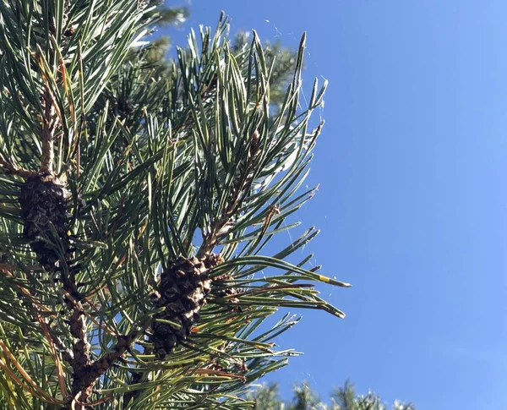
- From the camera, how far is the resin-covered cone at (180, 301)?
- The resin-covered cone at (180, 301) has a depth from the camera of 14.9 inches.
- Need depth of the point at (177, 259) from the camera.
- The image puts the point at (177, 259) at a depth of 15.3 inches.
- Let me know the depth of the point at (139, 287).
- The image puts the point at (139, 287) at a depth of 15.3 inches.
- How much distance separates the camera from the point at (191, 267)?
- Measured from the camera, the point at (191, 267) is 15.0 inches away.
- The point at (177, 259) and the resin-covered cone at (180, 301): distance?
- The distance from the point at (177, 259) to the resin-covered cone at (180, 301) is 0.8 inches.
